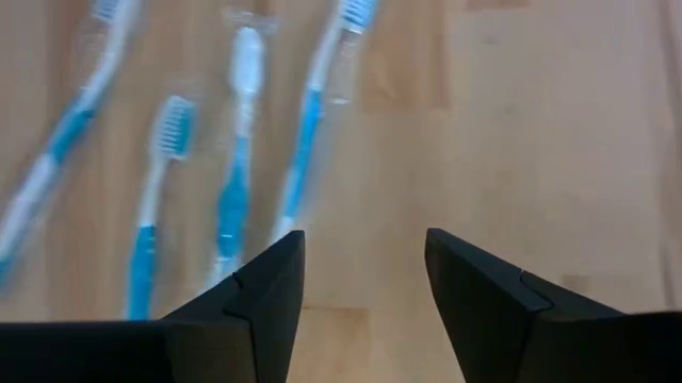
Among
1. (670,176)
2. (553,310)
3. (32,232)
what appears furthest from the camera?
(32,232)

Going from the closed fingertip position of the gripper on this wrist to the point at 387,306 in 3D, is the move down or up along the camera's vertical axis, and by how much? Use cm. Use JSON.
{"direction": "down", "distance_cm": 3.7}

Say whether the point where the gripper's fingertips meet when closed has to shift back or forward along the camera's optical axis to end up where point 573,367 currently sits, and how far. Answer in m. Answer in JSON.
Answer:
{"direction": "back", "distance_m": 0.059}

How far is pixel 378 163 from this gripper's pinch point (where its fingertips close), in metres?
0.063

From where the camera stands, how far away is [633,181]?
0.505 feet

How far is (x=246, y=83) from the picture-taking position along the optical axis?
0.170 meters

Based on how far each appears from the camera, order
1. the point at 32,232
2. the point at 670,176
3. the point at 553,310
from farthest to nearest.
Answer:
the point at 32,232
the point at 670,176
the point at 553,310

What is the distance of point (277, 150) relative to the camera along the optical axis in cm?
16.7

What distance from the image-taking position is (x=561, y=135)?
0.157 meters

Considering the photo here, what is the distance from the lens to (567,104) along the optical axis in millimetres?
158

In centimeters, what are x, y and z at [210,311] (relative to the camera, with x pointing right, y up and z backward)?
(-2.2, -2.1, -5.9)

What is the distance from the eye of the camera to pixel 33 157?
17.8 centimetres

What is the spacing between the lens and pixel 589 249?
0.505 feet

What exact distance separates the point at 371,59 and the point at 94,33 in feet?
0.478

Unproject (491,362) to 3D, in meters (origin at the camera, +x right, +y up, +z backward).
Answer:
(0.032, -0.036, -0.072)

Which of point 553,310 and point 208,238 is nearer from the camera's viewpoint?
point 553,310

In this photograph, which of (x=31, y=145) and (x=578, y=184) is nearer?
(x=578, y=184)

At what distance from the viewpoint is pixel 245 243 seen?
0.165 m

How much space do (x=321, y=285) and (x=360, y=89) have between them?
0.311 ft

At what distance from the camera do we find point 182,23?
0.176 metres

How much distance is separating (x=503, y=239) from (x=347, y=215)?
7.2cm

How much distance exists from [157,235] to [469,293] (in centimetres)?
15.0

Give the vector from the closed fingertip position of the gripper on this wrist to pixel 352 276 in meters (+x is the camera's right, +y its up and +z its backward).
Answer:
(-0.004, -0.023, -0.053)

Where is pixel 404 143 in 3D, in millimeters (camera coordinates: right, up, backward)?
(31, 21, -163)

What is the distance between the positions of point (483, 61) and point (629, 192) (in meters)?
0.088

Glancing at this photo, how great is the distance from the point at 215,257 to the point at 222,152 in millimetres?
51
